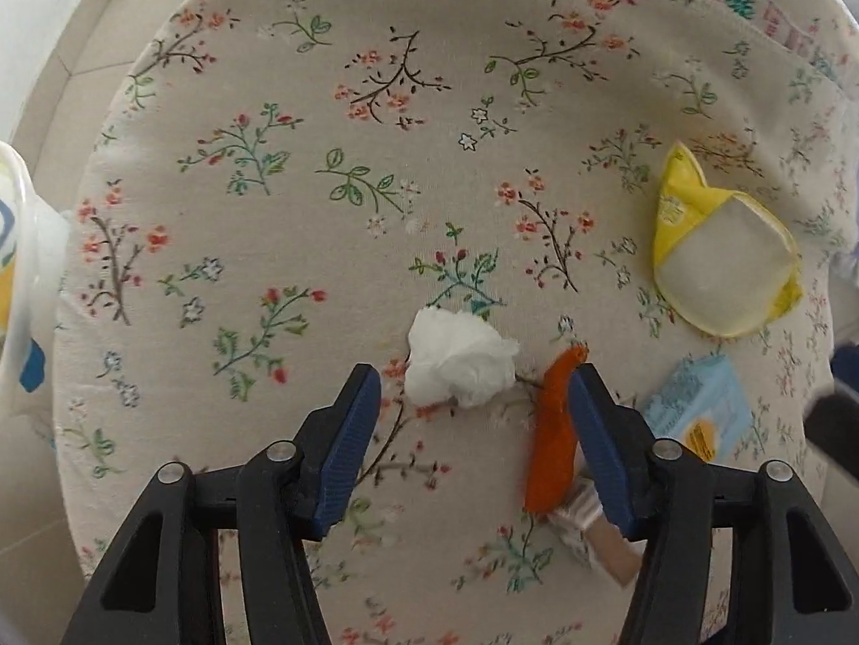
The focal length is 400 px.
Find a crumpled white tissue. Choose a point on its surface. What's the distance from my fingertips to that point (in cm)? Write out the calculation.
Where the fingertips would meet: at (476, 373), depth ≈ 13.1 cm
Crumpled white tissue: at (459, 357), depth ≈ 14.8 cm
Forward = object depth - fingertip depth = 14.8 - 13.1 = 1.7 cm
Right of the fingertips ≈ -0.6 cm
Down from the fingertips ≈ -0.2 cm
Straight-line distance = √(forward² + right² + down²) = √(1.7² + (-0.6)² + (-0.2)²) = 1.8 cm
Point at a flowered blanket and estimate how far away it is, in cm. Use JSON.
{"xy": [371, 104], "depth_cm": 17.7}
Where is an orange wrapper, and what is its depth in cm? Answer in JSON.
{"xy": [554, 436], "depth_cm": 16.0}
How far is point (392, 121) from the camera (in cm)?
17.9
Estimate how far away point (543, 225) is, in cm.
19.7
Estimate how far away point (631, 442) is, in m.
0.077
